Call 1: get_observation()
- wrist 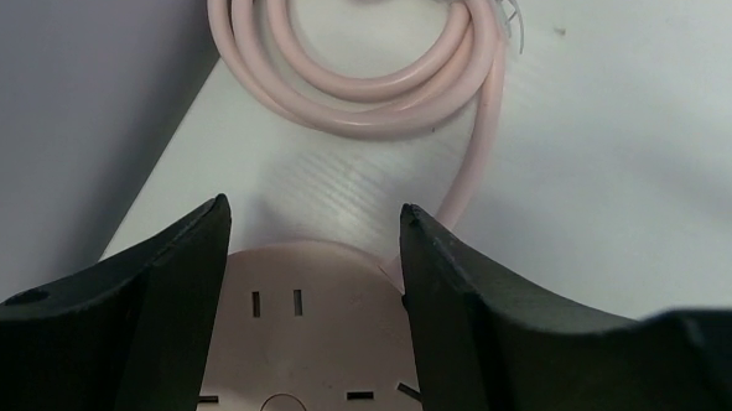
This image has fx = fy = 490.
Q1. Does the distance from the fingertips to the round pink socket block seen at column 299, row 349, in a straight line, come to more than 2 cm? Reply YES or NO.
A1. YES

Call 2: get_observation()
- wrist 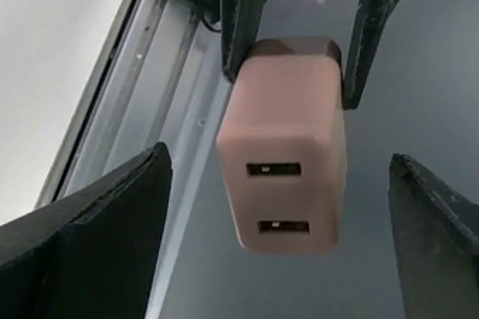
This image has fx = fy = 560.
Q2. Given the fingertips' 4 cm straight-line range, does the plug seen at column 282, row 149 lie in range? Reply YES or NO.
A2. YES

